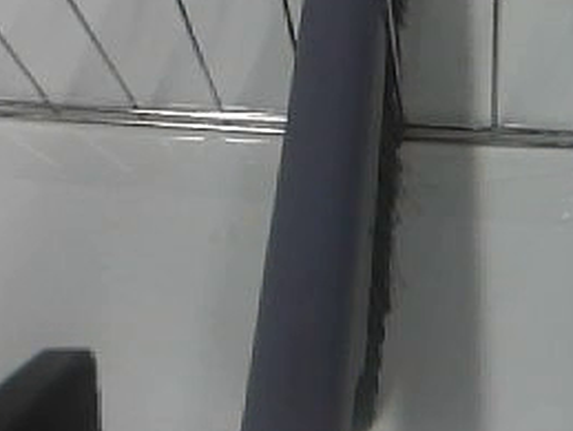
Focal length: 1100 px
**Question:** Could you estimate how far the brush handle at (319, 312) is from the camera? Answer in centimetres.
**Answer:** About 30.8 cm.

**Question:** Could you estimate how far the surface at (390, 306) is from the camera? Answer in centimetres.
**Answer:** About 43.3 cm.

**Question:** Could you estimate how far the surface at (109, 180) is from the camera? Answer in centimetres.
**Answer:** About 46.8 cm.

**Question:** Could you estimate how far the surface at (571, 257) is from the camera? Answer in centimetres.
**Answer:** About 43.1 cm.

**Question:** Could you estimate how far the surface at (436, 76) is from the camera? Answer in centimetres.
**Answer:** About 46.5 cm.

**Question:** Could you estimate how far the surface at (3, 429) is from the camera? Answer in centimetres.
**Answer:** About 10.0 cm.

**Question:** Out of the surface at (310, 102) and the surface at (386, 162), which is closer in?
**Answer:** The surface at (310, 102).

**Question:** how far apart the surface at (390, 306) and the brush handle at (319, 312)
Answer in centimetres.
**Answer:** It comes to 12.9 cm.

